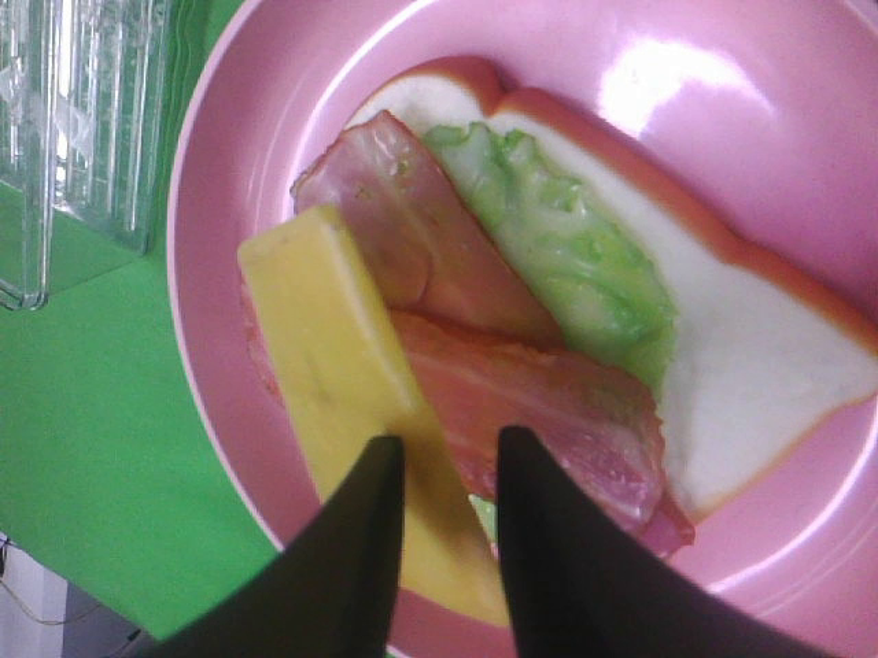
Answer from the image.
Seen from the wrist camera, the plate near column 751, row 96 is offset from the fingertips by 2.7 in to the right.
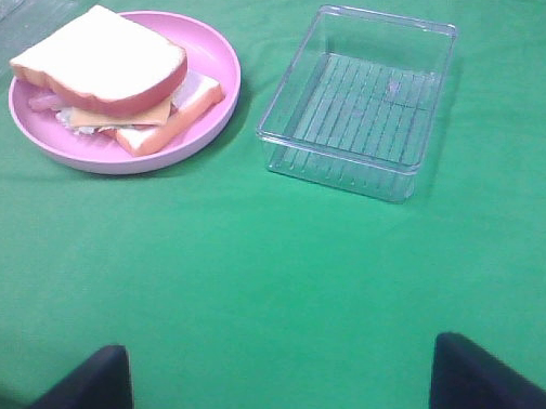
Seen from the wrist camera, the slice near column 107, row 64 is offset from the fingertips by 5.4 in to the left.
